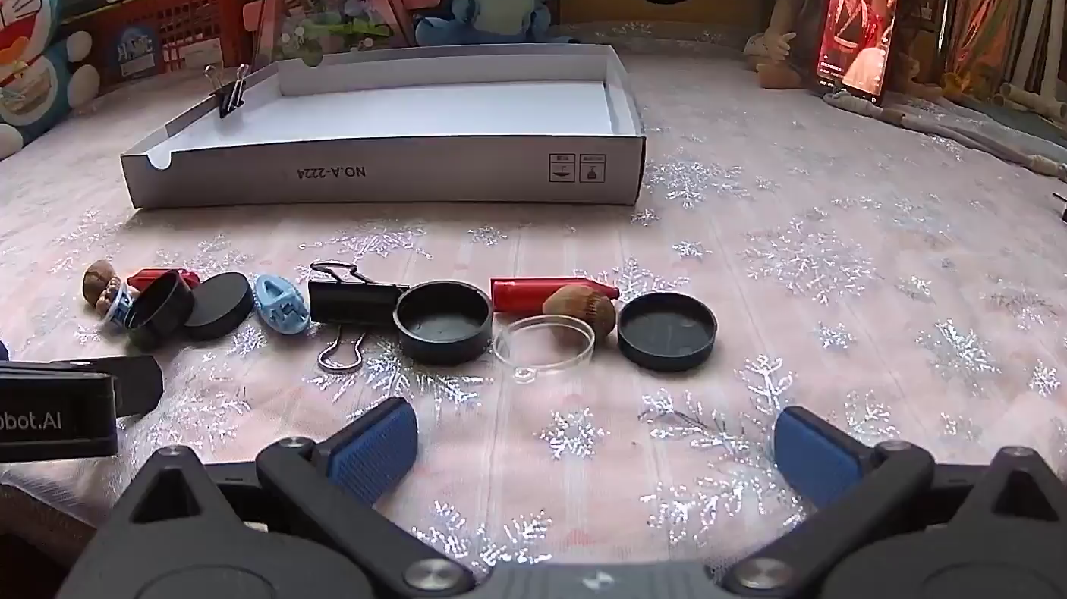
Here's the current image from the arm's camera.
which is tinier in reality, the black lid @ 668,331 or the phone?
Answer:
The black lid.
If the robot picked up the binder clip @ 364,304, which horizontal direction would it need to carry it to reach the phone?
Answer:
Right.
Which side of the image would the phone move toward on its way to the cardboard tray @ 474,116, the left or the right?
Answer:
Left.
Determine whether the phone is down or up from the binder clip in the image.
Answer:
Up.
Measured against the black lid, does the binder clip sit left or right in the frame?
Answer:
Left.
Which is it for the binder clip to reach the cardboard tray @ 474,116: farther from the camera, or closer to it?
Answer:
Farther.
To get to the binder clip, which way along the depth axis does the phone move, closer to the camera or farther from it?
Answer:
Closer.
